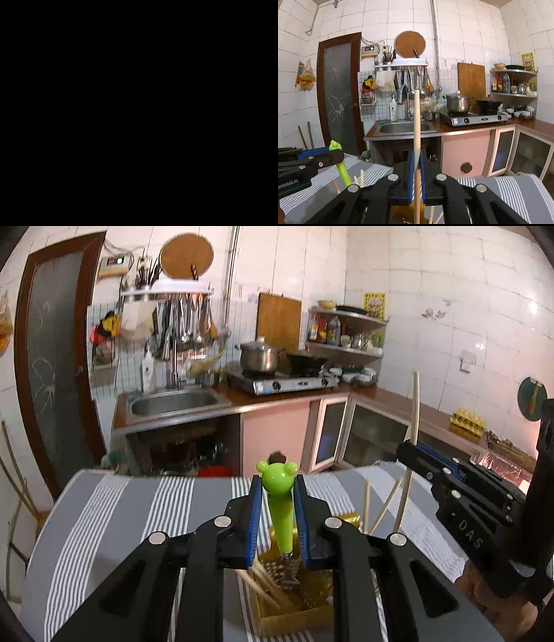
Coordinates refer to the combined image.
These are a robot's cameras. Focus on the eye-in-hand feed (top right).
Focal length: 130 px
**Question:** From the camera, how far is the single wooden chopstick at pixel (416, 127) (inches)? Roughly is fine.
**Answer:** 5 inches.

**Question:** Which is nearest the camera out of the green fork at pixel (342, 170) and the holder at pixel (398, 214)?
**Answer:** The green fork.

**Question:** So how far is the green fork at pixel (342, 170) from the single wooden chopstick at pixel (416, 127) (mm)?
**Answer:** 115 millimeters.

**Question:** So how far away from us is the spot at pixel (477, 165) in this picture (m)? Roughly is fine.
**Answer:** 1.20 meters.

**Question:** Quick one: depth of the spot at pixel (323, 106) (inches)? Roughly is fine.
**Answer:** 55 inches.

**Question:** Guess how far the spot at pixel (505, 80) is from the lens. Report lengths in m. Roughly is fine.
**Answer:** 1.44 meters.

